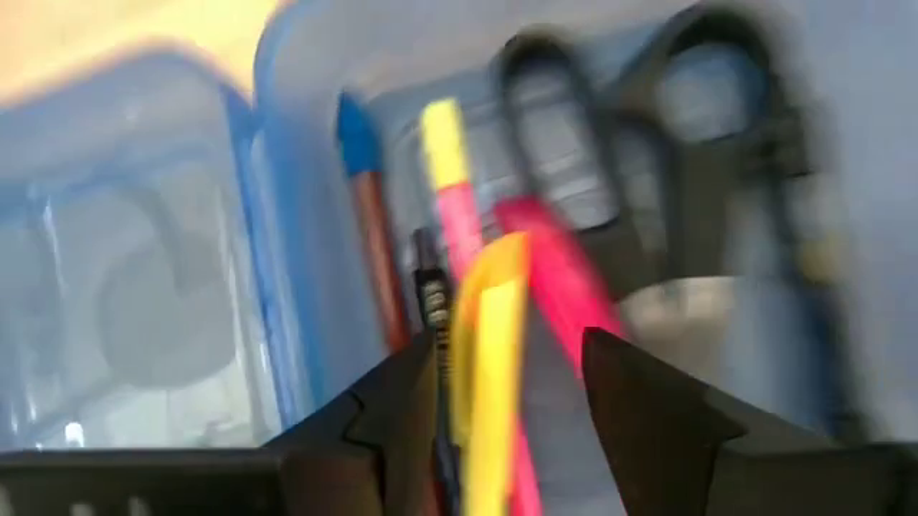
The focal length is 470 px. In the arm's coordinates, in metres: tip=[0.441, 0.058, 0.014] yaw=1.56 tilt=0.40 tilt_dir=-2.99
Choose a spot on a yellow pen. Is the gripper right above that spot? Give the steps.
Yellow pen: pixel (486, 360)
Going straight down, the gripper lands at: (505, 344)
Gap right in the image ≈ -0.004 m
Gap up in the image ≈ -0.003 m
Image right, in the arm's axes = (cos(yaw), sin(yaw)) = (cos(1.56), sin(1.56)) = (0.011, 1.000)
Image up, in the arm's axes = (-sin(yaw), cos(yaw)) = (-1.000, 0.011)
Move = gap right × image right + gap up × image up = -0.004 × (0.011, 1.000) + (-0.003) × (-1.000, 0.011) = (0.003, -0.004) m
Target = tip + move = (0.441, 0.058) + (0.003, -0.004) = (0.444, 0.054) m
Length of the move = √(0.003² + (-0.004)²) = 0.005 m
Lined up (within 0.02 m)? 0.005 < 0.02, so yes
